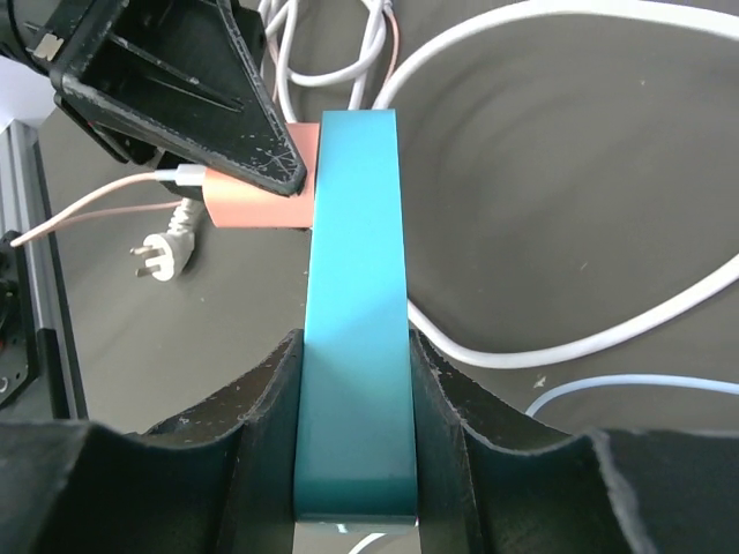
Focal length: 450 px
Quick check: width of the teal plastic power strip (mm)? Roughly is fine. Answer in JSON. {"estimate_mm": 29}
